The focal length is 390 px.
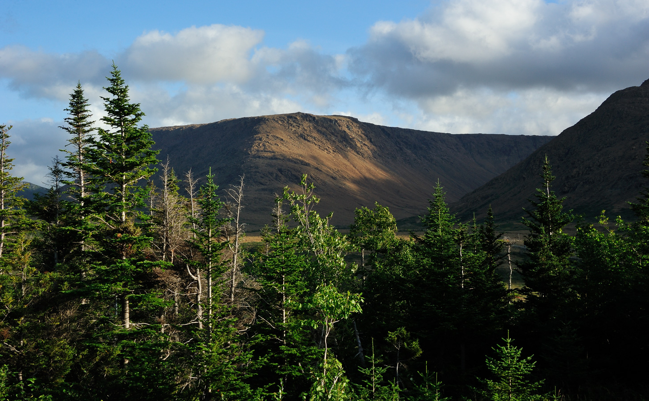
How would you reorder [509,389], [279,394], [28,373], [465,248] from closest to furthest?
1. [279,394]
2. [509,389]
3. [28,373]
4. [465,248]

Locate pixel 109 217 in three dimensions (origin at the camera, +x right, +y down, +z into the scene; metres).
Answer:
(-11.57, 0.92, 20.98)

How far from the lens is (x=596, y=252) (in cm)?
2569

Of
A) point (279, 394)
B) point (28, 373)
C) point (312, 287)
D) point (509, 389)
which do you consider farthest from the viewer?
point (28, 373)

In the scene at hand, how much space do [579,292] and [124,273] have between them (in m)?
27.4

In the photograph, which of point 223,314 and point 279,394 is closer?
point 279,394

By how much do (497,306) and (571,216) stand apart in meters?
9.96

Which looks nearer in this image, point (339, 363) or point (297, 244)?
point (339, 363)

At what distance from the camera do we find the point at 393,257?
1169 inches

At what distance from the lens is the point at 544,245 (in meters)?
26.8

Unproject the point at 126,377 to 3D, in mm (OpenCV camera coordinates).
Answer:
(-9729, 8710, 19203)

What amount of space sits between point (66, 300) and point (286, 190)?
788 inches

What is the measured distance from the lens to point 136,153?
21266 mm

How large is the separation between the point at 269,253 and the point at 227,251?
9008 mm

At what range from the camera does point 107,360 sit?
23.3 meters

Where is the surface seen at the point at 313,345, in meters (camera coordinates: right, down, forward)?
(-0.60, 8.10, 21.88)

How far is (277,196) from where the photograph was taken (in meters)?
18.9

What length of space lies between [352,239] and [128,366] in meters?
16.5

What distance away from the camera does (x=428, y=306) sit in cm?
2603

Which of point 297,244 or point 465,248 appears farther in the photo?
point 465,248

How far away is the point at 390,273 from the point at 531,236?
11.4 m

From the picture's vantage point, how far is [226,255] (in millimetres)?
31266

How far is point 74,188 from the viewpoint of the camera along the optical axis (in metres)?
28.2
